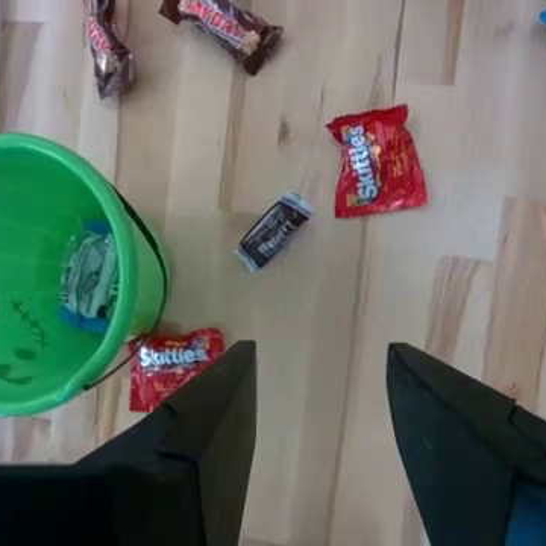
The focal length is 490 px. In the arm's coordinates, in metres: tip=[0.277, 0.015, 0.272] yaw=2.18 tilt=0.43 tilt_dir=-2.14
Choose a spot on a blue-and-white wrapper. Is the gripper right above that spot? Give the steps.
Blue-and-white wrapper: pixel (88, 276)
Going straight down, the gripper lands at: (355, 318)
Offset right in the picture ~ -0.211 m
Offset up in the picture ~ 0.034 m
Picture right, in the arm's axes = (cos(yaw), sin(yaw)) = (cos(2.18), sin(2.18)) = (-0.572, 0.820)
Picture up, in the arm's axes = (-sin(yaw), cos(yaw)) = (-0.820, -0.572)
Move = offset right * picture right + offset up * picture up = -0.211 * (-0.572, 0.820) + 0.034 * (-0.820, -0.572) = (0.093, -0.192) m
New position = tip + move = (0.277, 0.015) + (0.093, -0.192) = (0.370, -0.177) m
Length of the move = sqrt(0.093**2 + (-0.192)**2) = 0.213 m
Lined up (within 0.02 m)? 0.213 >= 0.02, so no
